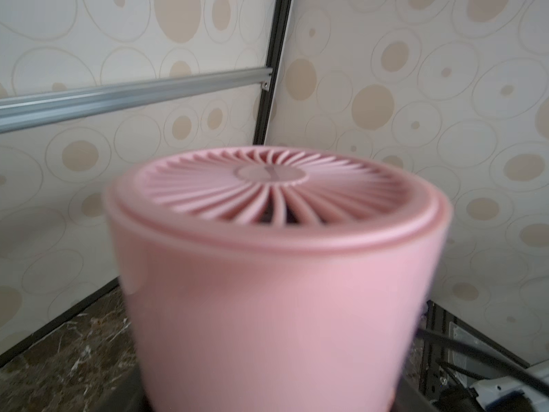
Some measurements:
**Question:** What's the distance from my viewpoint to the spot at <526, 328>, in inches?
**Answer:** 25.4in.

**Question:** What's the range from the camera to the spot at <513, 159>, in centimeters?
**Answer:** The depth is 52.4cm.

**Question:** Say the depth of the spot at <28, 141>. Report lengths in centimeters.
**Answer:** It's roughly 33.2cm from the lens.

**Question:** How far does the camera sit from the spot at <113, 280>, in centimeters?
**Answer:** 58.9cm.

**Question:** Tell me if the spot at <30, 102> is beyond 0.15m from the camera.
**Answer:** yes

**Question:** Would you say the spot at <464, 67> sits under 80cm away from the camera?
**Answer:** yes

